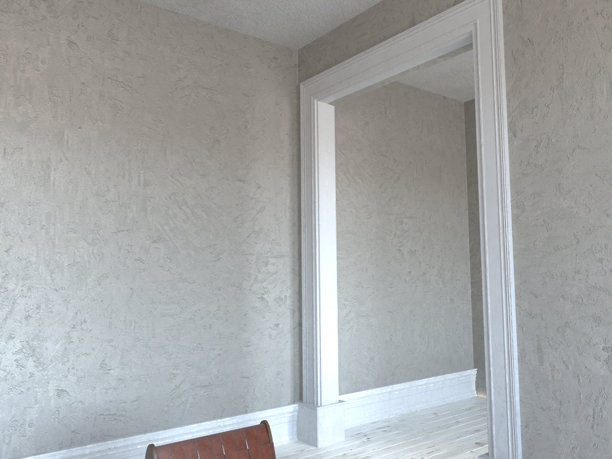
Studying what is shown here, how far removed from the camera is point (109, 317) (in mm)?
3488

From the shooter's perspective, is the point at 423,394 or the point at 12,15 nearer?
the point at 12,15

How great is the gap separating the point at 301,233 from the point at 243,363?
1133 millimetres

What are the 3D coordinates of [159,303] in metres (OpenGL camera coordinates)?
(-1.19, -0.52, -3.71)

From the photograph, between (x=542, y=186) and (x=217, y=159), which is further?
(x=217, y=159)

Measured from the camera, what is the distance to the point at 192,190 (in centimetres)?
393

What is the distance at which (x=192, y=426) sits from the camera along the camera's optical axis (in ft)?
12.3

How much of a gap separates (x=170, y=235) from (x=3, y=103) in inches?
51.1

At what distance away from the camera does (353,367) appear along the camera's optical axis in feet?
15.6

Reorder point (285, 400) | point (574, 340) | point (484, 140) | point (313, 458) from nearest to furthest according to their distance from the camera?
point (574, 340), point (484, 140), point (313, 458), point (285, 400)

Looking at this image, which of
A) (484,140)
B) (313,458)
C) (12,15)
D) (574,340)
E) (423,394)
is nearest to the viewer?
(574,340)

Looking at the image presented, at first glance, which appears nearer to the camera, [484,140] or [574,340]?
[574,340]

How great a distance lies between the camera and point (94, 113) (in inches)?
139

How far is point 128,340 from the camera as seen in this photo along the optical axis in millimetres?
3554

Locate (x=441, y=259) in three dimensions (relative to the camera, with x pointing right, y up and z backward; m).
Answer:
(1.20, -0.32, -5.65)

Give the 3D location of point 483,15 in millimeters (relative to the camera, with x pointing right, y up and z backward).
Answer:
(905, 1256, -3104)

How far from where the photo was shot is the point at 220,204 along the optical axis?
4059mm

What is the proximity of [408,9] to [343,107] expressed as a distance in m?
1.43

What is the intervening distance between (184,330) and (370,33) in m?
2.55

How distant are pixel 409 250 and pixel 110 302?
293 centimetres

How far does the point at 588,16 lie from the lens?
2.64 metres

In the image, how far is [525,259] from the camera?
9.37 feet

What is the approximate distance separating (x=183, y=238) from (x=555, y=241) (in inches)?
98.2
